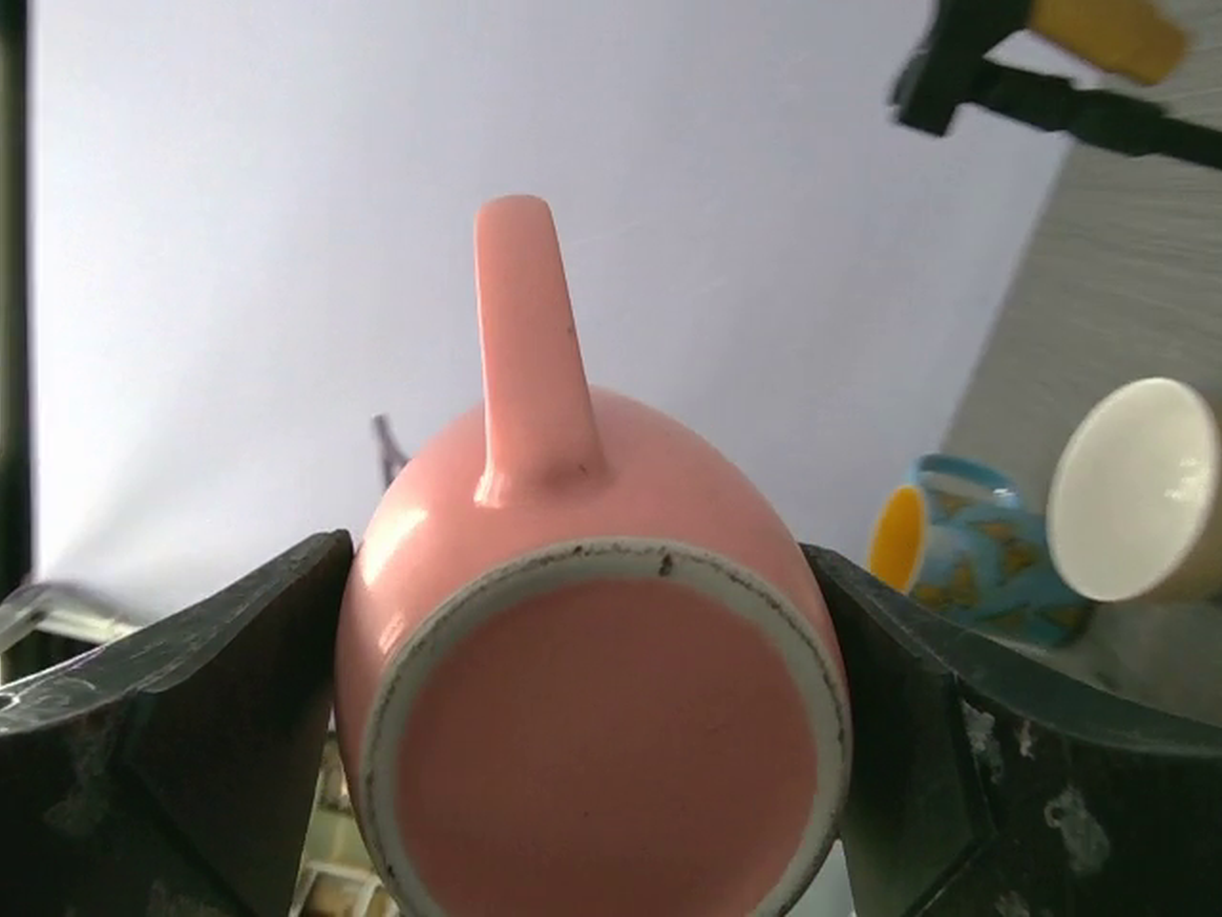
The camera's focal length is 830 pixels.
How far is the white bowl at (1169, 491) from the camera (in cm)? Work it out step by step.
Real span ≈ 10.9 cm
Edges: (1167, 379), (1167, 600)
Apparent span = 600 - 379 = 221 px
Depth = focal length × real span / apparent span = 830 × 10.9 / 221 = 40.9 cm
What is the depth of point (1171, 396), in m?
0.40
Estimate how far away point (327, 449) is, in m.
0.89
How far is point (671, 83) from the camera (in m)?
0.74
